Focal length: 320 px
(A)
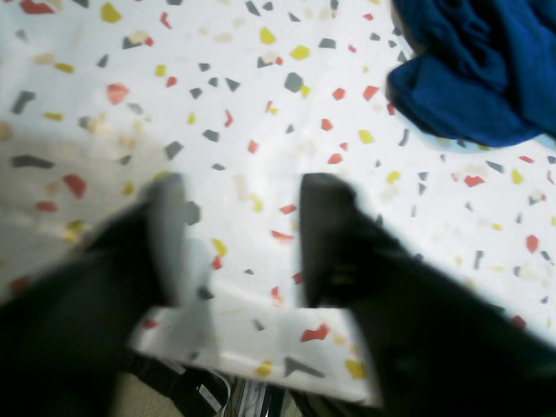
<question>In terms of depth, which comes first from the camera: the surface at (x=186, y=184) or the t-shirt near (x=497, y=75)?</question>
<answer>The surface at (x=186, y=184).</answer>
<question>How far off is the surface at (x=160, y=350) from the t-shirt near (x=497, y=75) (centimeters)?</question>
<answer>29.6 cm.</answer>
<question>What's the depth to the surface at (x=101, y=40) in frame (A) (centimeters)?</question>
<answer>18.2 cm.</answer>
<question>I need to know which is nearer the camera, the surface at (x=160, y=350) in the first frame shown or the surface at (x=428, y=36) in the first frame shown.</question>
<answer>The surface at (x=160, y=350) in the first frame shown.</answer>
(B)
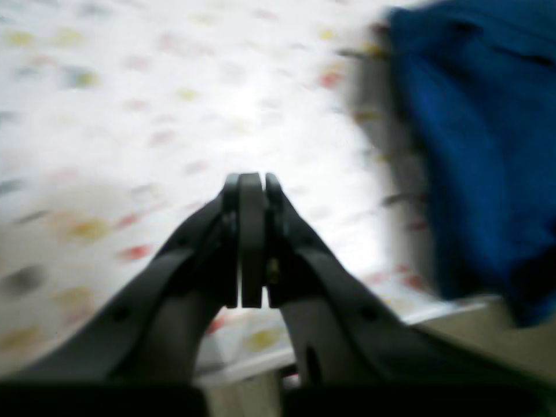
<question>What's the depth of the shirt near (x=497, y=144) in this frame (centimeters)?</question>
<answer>23.0 cm.</answer>
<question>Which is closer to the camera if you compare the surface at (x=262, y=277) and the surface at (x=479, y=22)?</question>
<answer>The surface at (x=262, y=277).</answer>
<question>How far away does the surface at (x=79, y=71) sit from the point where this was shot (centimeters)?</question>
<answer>17.0 cm.</answer>
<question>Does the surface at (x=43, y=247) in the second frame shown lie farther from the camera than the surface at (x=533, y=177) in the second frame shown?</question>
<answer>No.</answer>
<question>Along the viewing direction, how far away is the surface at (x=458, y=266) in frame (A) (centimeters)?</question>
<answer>23.3 cm.</answer>
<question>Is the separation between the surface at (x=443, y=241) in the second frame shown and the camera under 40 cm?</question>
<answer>Yes.</answer>
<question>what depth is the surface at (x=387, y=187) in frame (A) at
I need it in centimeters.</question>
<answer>22.5 cm.</answer>
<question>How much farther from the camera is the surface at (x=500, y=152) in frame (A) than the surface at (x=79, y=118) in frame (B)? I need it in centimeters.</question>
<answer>8.9 cm.</answer>
